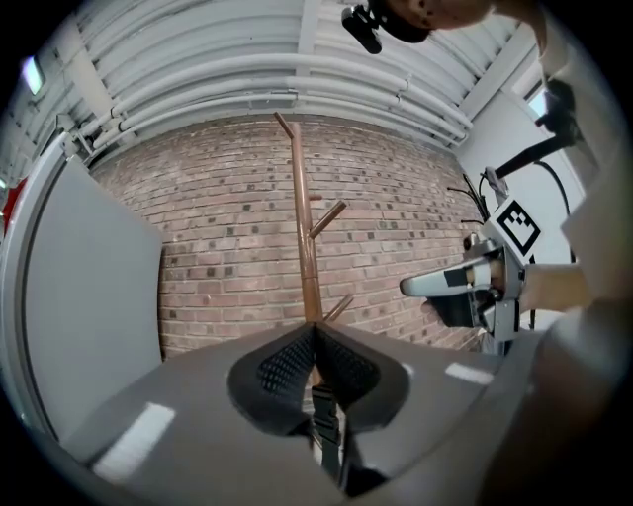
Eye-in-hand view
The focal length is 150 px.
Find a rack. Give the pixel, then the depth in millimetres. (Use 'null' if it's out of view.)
column 303, row 228, 284mm
